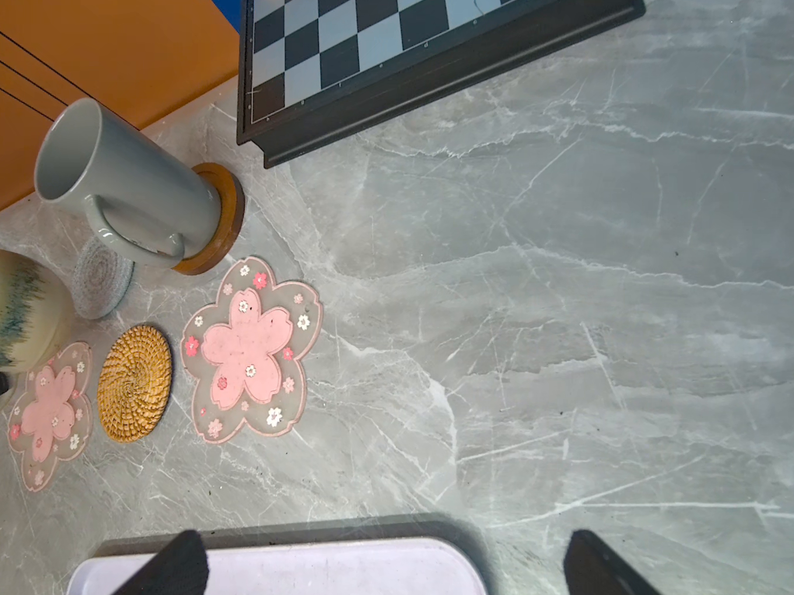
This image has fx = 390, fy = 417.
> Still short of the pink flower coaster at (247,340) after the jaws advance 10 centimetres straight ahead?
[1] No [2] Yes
2
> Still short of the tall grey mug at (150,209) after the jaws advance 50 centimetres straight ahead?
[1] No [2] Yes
1
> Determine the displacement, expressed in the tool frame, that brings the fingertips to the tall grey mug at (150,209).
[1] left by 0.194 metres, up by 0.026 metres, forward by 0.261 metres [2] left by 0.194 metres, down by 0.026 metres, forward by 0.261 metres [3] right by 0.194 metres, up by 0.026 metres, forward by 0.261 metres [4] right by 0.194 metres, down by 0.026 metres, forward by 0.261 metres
1
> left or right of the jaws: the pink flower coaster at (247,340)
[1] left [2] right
1
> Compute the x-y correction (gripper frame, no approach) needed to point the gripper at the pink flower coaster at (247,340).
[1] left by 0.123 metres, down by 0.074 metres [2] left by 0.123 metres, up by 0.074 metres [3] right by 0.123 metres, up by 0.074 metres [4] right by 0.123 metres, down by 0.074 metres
1
